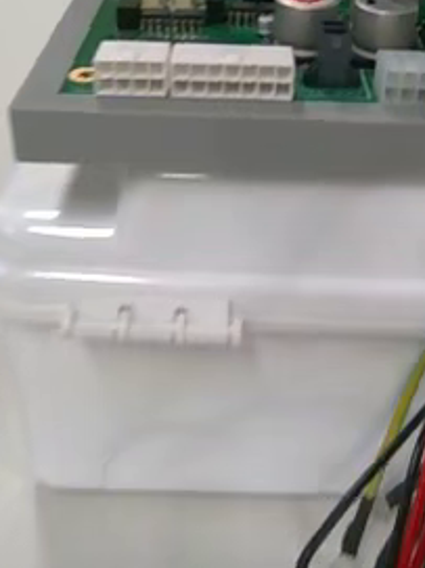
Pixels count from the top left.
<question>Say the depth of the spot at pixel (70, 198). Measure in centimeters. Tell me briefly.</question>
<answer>About 23.0 cm.</answer>
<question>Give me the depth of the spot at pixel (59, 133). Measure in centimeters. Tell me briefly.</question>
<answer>I'd say 20.3 cm.</answer>
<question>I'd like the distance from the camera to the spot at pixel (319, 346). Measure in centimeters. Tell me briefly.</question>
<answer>About 23.9 cm.</answer>
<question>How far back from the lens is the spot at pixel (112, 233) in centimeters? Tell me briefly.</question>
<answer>Roughly 22.4 cm.</answer>
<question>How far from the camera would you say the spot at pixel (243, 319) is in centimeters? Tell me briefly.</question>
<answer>About 22.9 cm.</answer>
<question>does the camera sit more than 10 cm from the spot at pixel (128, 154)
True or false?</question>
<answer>true</answer>
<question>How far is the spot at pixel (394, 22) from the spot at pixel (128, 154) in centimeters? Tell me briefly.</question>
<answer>Close to 8.1 cm.</answer>
